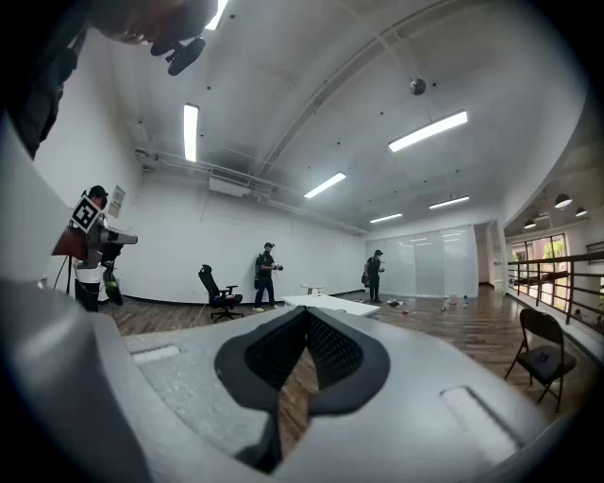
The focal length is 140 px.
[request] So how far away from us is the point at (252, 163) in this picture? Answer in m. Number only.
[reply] 2.84
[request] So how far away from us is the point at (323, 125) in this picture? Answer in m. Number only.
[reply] 2.09
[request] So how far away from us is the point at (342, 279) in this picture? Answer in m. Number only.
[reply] 5.06
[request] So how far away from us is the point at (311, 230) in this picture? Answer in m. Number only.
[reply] 4.59
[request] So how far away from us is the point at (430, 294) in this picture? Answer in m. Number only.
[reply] 3.63
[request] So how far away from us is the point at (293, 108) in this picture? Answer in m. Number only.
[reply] 1.67
